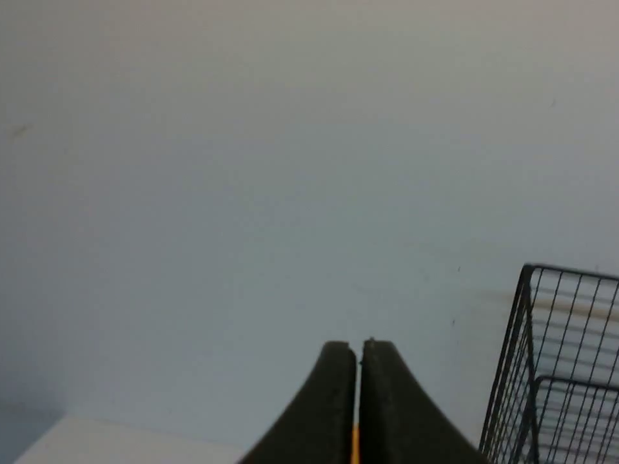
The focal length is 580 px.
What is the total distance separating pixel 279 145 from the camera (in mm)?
424

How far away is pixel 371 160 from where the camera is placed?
0.41 metres

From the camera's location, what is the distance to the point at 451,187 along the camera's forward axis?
40.6 cm

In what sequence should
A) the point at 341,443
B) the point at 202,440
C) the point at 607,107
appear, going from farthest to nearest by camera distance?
1. the point at 202,440
2. the point at 607,107
3. the point at 341,443

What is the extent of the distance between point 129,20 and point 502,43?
0.828 ft

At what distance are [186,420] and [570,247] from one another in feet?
1.17

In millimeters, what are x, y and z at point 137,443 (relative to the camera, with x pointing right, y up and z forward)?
(-151, -187, 526)

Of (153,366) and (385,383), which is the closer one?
(385,383)

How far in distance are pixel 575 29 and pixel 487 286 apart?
0.18 meters

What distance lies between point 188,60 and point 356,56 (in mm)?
119

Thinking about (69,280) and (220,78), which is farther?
(69,280)

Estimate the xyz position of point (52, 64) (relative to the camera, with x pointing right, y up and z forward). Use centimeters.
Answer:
(-18.5, 12.1, 44.0)

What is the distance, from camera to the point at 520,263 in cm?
41.6

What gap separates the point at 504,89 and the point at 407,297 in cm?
16.9

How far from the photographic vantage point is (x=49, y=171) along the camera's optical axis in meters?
0.47

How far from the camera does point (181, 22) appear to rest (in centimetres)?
40.7

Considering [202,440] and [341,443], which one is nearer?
[341,443]

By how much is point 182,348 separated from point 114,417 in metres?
0.10

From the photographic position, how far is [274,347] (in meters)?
0.49

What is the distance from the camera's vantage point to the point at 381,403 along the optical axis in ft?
0.29

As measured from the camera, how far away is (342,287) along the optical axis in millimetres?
456

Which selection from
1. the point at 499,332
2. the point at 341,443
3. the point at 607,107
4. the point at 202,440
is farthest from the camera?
the point at 202,440

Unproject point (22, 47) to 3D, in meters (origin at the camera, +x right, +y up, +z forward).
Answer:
(-0.206, 0.134, 0.440)
